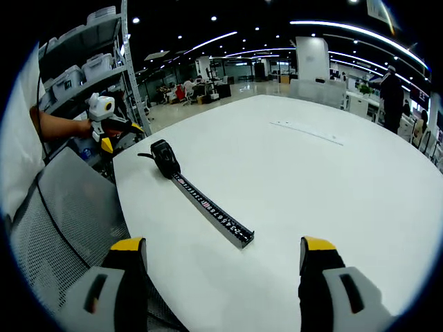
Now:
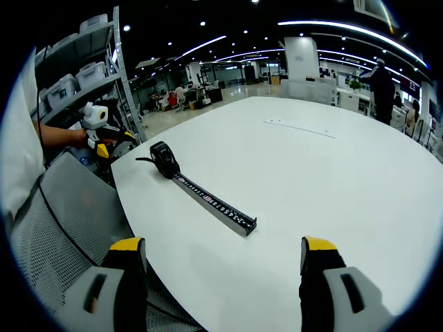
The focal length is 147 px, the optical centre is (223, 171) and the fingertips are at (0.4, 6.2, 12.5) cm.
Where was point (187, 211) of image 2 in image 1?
[185, 216]
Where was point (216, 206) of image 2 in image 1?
[214, 213]
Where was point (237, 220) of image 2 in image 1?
[234, 231]
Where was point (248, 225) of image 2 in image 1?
[245, 237]
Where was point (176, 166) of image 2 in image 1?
[176, 166]
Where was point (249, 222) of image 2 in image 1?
[247, 234]
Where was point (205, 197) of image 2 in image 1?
[204, 203]
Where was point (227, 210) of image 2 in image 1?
[225, 219]
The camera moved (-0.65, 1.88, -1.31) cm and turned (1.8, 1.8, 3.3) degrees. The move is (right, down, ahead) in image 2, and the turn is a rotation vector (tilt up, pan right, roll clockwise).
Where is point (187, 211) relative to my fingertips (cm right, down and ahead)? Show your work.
Same point in image 1: (185, 216)
Lens distortion: small
Without the rotation = (185, 216) rotated by (-1.8, -1.8, -3.3) degrees = (182, 224)
Shift in y = 224 - 211 = 13 px
Pixels from centre = 224 - 171 = 53 px
Depth = (focal length · move down - pixels from centre · move ahead) / shift = (147 · 1.88 - 53 · (-1.31)) / 13 = (276.36 - (-69.43)) / 13 = 345.79 / 13 = 26.6 cm
Right of the camera ≈ -6.8 cm
Down from the camera ≈ 7.8 cm
From the fingertips = (right, down, depth) - fingertips = (-6.8, 7.8, 26.6) - (0.4, 6.2, 12.5) = (-7.2, 1.6, 14.1) cm
Between the fingers? no
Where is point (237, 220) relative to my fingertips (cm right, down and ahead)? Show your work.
Same point in image 1: (234, 231)
Lens distortion: too large to triangulate
Estimated depth ≈ 21.4 cm
Right of the camera ≈ 2.0 cm
Down from the camera ≈ 7.5 cm
From the fingertips = (right, down, depth) - fingertips = (2.0, 7.5, 21.4) - (0.4, 6.2, 12.5) = (1.6, 1.3, 8.9) cm
Between the fingers? no
